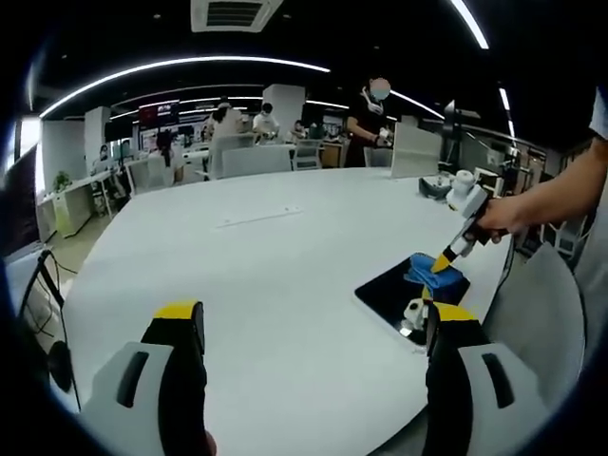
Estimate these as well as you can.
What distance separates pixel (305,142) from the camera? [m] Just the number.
3.124
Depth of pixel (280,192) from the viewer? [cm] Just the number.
88.1
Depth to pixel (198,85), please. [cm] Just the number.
325.0
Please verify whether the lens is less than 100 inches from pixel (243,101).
No
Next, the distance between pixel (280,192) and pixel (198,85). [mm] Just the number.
4633
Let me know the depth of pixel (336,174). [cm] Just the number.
127.7
